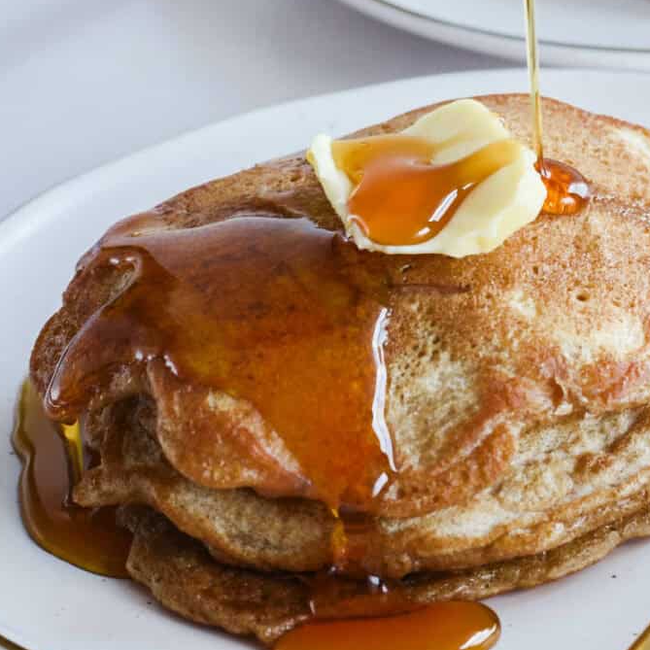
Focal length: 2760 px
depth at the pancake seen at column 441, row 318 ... 405 millimetres.
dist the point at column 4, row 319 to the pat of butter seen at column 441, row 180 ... 90 millimetres.
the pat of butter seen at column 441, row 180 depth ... 415 millimetres.
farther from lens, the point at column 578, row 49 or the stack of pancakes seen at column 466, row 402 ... The point at column 578, row 49.
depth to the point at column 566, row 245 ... 416 millimetres.
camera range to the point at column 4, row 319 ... 465 millimetres.
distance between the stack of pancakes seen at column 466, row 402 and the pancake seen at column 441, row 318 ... 15 millimetres.
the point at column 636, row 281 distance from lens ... 414 millimetres.
